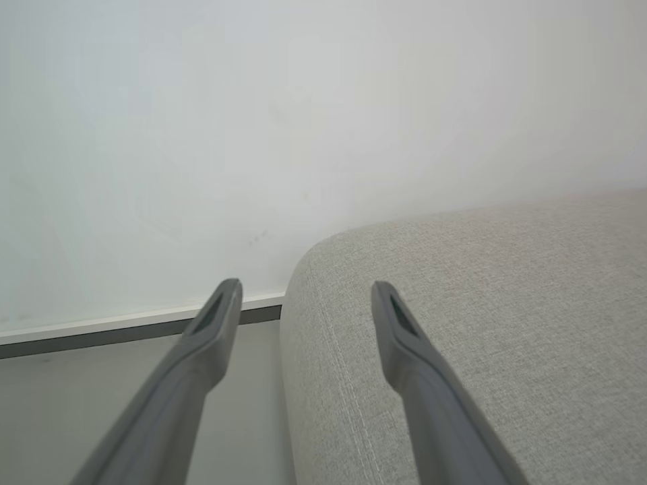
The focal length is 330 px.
depth of point [48, 142]
47.4 cm

Need depth of point [187, 398] from the camera.
6.9 cm

Is point [290, 203] or is point [116, 465] the farther one from the camera?
point [290, 203]

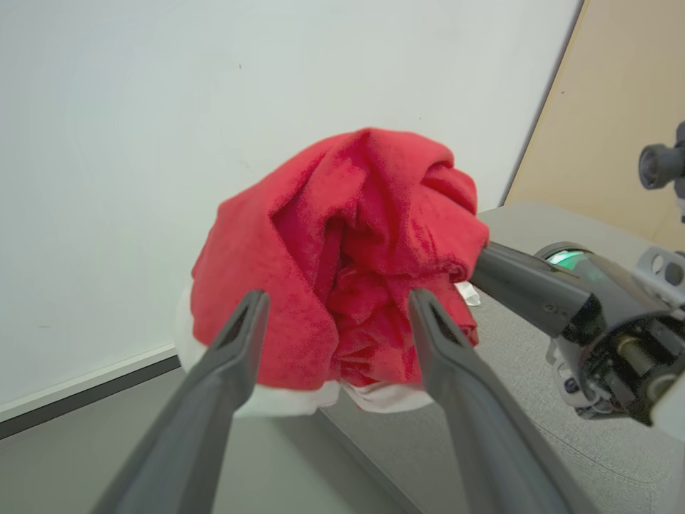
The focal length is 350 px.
depth of point [61, 39]
39.9 cm

Need depth of point [282, 248] from the camera.
11.2 cm

Is point [443, 81] or is point [666, 292] the farther one from the camera?
point [443, 81]

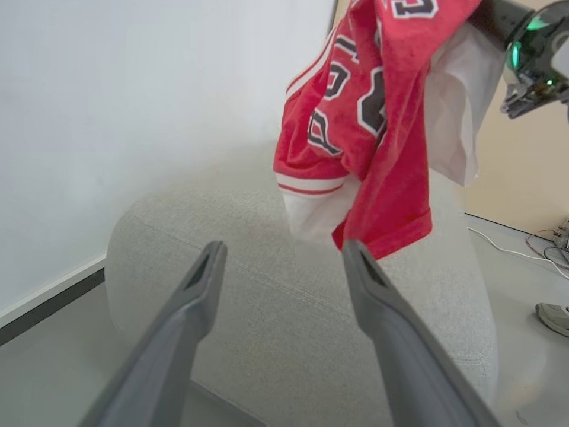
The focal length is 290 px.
depth of point [99, 306]
62.5 cm

Need depth of point [480, 335] from the camera.
32.3 cm

Is point [47, 162] or is point [315, 410] the farther one from the camera?
point [47, 162]

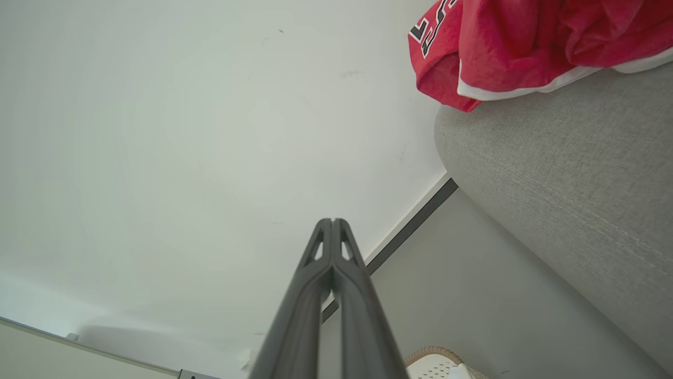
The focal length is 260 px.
depth of point [63, 289]
77.3 cm

Need depth of point [448, 16] from the camera.
23.2 cm

Is point [570, 82] or is point [258, 162] the farther one from the camera?
point [258, 162]

